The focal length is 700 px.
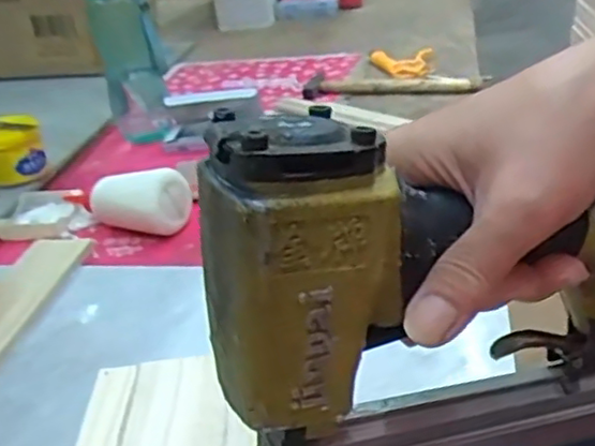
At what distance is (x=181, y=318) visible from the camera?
0.540 m

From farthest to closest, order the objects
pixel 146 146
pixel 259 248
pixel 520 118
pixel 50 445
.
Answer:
pixel 146 146 → pixel 50 445 → pixel 520 118 → pixel 259 248

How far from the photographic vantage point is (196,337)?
0.520 m

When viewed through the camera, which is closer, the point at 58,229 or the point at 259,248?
the point at 259,248

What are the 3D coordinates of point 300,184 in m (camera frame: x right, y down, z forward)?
(0.001, -0.012, 0.212)

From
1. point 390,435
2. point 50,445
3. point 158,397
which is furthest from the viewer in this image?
point 50,445

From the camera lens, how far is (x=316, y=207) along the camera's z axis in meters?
0.212

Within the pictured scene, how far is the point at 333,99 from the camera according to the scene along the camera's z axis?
3.204ft

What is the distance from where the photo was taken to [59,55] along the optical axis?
119.2cm

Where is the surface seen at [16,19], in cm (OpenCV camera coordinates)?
(-46.2, -33.4, 115.4)

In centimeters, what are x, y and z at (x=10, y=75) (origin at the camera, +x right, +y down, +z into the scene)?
(-50.2, -25.8, 122.7)

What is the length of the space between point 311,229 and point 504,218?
69mm

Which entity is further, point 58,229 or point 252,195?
point 58,229

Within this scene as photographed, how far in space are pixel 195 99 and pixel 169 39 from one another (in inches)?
18.76

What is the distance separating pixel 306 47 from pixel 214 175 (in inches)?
43.75

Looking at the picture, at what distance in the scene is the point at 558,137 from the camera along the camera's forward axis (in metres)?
0.237

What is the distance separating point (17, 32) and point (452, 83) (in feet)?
2.377

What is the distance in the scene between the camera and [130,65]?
923mm

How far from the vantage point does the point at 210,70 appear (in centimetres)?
118.4

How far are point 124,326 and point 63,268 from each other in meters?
0.121

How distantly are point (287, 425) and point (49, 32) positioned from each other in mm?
1079

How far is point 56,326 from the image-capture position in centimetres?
55.6

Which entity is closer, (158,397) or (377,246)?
(377,246)
